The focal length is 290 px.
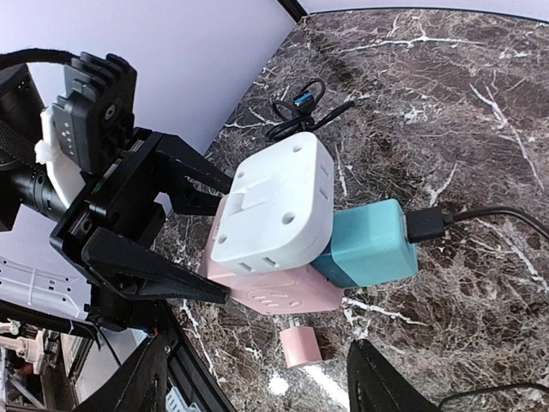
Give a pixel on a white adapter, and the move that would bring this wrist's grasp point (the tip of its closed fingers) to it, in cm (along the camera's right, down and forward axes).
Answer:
[274,197], offset (0.3, -5.6, 2.7)

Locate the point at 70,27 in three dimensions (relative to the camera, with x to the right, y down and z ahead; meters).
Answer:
(-0.373, -0.340, 0.401)

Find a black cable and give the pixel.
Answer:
(497, 211)

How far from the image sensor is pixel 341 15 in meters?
0.530

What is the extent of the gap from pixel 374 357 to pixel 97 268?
13.7 cm

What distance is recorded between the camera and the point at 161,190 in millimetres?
205

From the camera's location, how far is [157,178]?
19.2 centimetres

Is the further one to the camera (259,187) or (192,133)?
(192,133)

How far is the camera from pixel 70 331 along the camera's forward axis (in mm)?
587

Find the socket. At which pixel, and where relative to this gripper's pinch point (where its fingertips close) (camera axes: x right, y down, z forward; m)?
(283, 296), offset (0.008, -0.005, 0.055)

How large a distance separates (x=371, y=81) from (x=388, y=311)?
33.2 centimetres

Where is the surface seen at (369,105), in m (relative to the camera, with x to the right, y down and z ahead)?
(0.150, -0.148, 0.395)

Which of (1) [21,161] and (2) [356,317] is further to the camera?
(2) [356,317]

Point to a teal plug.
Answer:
(369, 245)

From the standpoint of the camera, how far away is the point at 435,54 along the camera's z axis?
0.348m

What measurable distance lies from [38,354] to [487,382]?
4.741ft

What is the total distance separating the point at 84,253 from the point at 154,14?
1.865 feet

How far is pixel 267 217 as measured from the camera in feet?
0.384

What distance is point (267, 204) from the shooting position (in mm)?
122

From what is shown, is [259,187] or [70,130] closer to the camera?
[70,130]

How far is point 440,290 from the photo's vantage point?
0.249 meters
